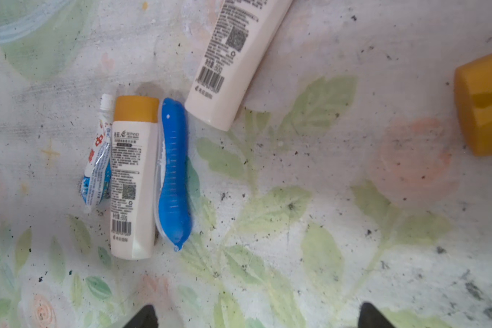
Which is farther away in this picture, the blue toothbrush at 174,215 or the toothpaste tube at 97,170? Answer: The toothpaste tube
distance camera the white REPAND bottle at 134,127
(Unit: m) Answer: 0.191 m
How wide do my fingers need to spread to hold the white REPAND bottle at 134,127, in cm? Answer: 3.4 cm
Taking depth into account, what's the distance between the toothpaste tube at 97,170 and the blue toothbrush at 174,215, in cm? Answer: 8.9 cm
